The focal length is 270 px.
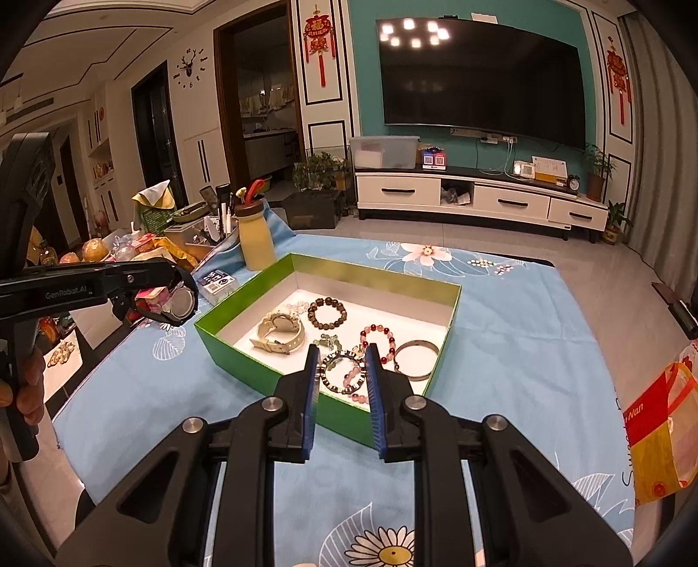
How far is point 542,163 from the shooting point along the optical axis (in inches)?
59.32

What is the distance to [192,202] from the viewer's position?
9.227 ft

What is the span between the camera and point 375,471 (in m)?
0.203

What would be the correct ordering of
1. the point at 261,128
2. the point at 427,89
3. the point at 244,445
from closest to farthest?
the point at 244,445 → the point at 427,89 → the point at 261,128

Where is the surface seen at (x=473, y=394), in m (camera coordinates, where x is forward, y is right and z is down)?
(0.259, 0.145, 0.125)

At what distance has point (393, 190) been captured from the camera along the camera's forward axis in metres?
1.787

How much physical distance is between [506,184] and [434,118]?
714 mm

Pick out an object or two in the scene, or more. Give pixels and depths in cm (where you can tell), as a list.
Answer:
- metal bangle [417, 358]
- dark bead bracelet [327, 312]
- small beaded bracelet [343, 373]
- red bead bracelet [378, 338]
- cream watch [279, 332]: 37.6 cm

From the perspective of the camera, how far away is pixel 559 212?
4.680ft

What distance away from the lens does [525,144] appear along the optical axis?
1.508 meters

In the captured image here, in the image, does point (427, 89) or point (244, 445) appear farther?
point (427, 89)

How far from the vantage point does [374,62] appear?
1527 millimetres

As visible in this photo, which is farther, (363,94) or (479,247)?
(363,94)

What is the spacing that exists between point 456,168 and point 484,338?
5.964 ft

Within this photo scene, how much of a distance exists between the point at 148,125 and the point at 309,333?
4086 mm

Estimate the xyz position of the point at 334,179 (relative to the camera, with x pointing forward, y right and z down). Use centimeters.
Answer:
(200.7, -8.3, -82.2)

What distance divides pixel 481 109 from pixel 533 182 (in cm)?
64.9

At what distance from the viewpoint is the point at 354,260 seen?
548mm
